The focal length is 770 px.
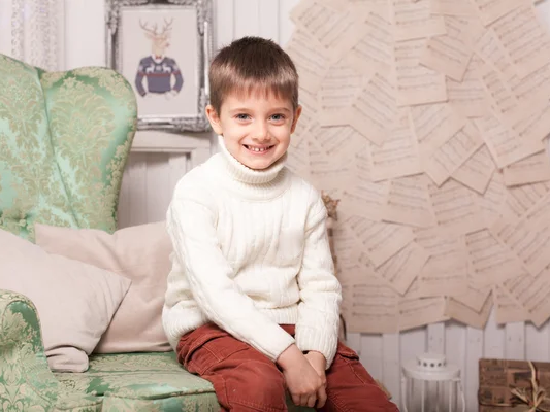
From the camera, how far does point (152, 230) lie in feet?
6.74

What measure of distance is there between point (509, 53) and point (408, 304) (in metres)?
0.94

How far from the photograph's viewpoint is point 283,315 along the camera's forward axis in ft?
5.64

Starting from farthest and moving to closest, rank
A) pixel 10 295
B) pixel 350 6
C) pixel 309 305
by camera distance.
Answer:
pixel 350 6
pixel 309 305
pixel 10 295

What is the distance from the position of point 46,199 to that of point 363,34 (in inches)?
47.1

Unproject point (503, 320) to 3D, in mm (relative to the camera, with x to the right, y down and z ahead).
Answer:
(806, 406, 2710)

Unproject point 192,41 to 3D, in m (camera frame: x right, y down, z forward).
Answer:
(-0.28, -0.55, 2.57)

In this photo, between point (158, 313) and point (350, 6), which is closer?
point (158, 313)

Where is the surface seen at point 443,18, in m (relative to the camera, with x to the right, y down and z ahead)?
(0.57, -0.64, 2.61)

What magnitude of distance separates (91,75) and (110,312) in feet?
2.47

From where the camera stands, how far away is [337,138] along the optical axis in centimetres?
265

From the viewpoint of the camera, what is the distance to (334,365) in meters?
1.65

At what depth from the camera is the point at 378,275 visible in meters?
2.68

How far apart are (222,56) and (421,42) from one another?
44.9 inches

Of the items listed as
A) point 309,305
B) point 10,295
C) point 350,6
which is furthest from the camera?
point 350,6

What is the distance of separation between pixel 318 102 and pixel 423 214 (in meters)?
0.53

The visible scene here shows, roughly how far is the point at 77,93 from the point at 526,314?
66.7 inches

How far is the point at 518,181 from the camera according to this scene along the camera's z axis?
105 inches

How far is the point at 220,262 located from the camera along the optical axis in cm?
161

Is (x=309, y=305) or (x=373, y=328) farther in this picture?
(x=373, y=328)

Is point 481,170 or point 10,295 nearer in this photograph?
point 10,295

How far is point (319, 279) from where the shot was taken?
175cm

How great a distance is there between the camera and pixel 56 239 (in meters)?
1.99
